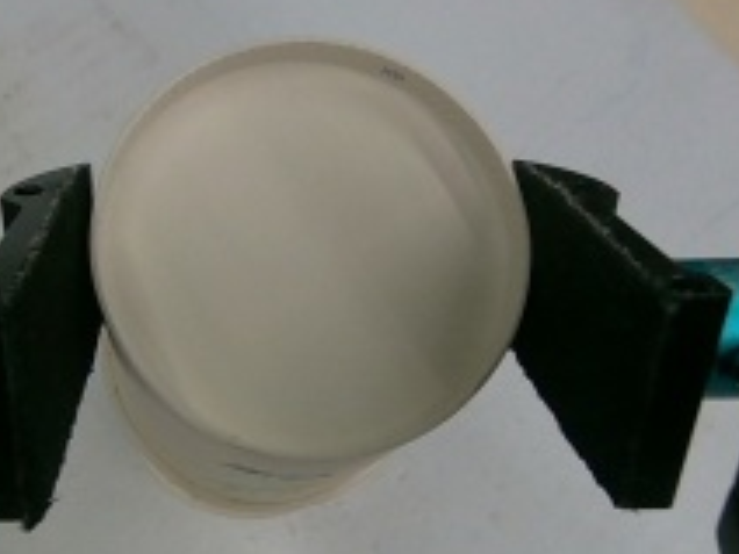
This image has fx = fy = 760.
How far into the scene is the surface at column 479, row 517, counting from the camera? Tell me briefly.
Roughly 304 millimeters.

What depth does the camera see the surface at column 597, row 256 at? Tell me briefly.
Its depth is about 95 millimeters.

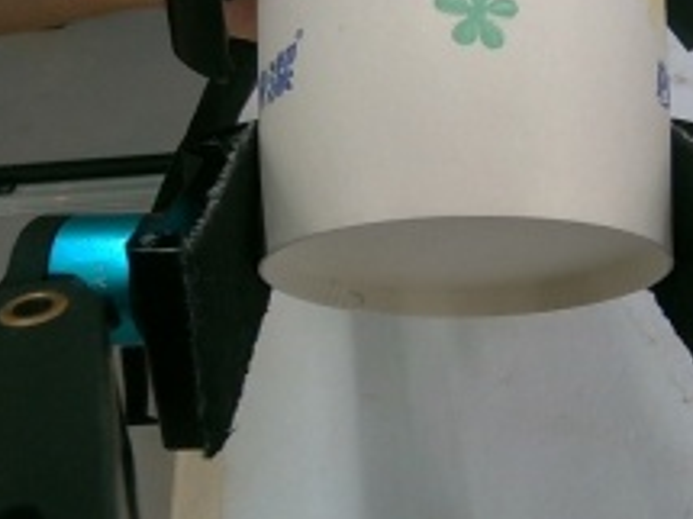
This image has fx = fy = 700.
How far into the scene is the surface at column 275, row 459, counting from the camera? Tell me briefly.
Roughly 213 millimeters.

What depth does the camera see the surface at column 201, row 433 at? Tell me briefly.
Its depth is about 86 millimeters.

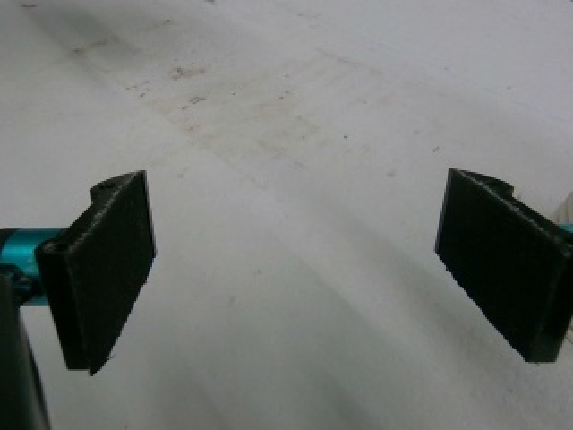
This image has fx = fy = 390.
How far into the scene is the surface at column 539, row 289, counting from the camera? Tell me briefly.
Roughly 76 millimeters.

What depth does the camera see the surface at column 187, row 357 at? Tell me briefly.
Its depth is about 118 millimeters.

